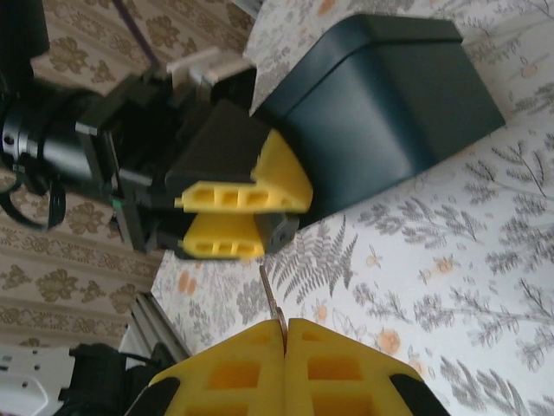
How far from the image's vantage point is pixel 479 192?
0.232 metres

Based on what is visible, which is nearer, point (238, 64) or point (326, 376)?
point (326, 376)

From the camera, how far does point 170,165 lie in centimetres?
14.7

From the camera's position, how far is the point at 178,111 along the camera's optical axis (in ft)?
0.548

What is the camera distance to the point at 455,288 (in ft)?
0.734

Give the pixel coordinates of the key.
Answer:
(269,295)

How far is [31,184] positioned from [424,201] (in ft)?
0.838

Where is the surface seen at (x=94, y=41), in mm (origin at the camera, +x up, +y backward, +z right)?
(324, -650, -360)

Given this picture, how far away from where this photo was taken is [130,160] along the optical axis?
0.478ft

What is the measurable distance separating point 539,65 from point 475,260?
0.141 meters

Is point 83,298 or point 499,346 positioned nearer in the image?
point 499,346

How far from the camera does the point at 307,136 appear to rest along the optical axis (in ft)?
0.572

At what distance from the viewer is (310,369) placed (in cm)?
7.0

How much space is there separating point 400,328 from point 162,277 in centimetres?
52.8

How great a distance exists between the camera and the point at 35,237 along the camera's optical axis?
635mm

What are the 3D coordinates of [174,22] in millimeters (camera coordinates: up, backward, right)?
(401, -724, -227)

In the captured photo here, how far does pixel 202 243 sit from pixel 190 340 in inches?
13.96

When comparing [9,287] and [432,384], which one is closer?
[432,384]
